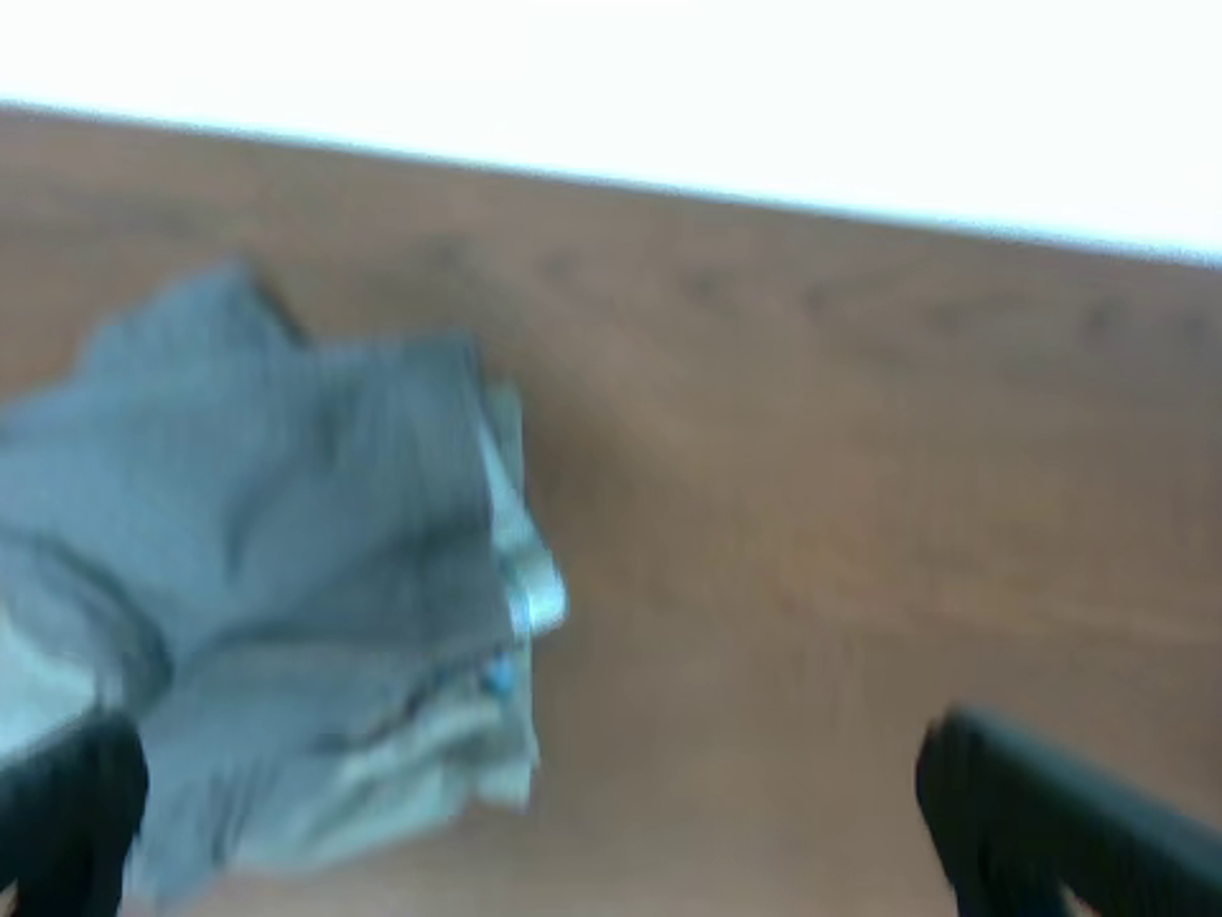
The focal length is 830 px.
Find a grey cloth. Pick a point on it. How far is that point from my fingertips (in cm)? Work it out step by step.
Where the fingertips would meet: at (526, 752), depth ≈ 9.5 cm
Grey cloth: at (227, 495), depth ≈ 43.5 cm
Forward = object depth - fingertip depth = 43.5 - 9.5 = 34.0 cm
Right of the fingertips ≈ -16.1 cm
Down from the fingertips ≈ -1.5 cm
Total distance = sqrt(forward^2 + right^2 + down^2) = sqrt(34.0^2 + (-16.1)^2 + (-1.5)^2) = 37.6 cm
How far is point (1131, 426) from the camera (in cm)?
62.6
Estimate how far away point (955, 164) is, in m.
0.647
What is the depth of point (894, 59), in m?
0.571
